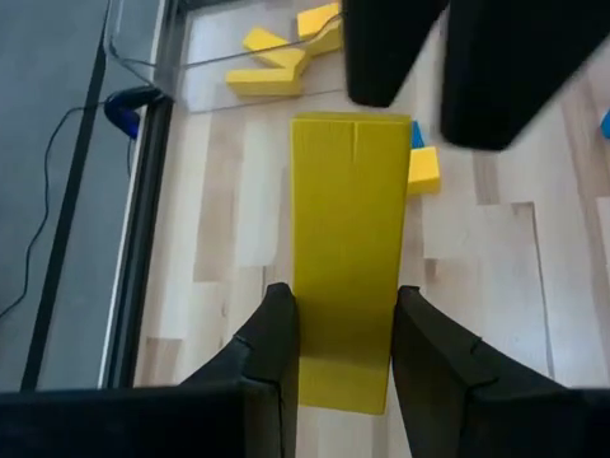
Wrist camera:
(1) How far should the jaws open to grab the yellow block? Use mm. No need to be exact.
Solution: ~24 mm
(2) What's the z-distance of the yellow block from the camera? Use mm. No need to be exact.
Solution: ~91 mm
